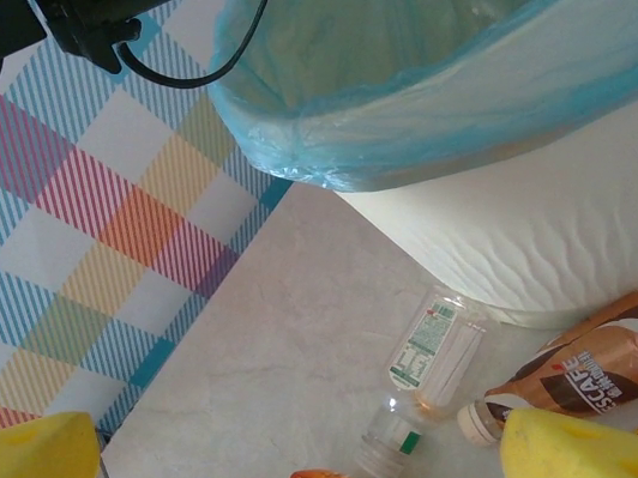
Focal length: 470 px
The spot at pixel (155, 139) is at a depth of 23.7 in.
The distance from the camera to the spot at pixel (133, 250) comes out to 25.0 in.
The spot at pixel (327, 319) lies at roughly 20.7 in from the camera.
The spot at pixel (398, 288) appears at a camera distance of 19.4 in.
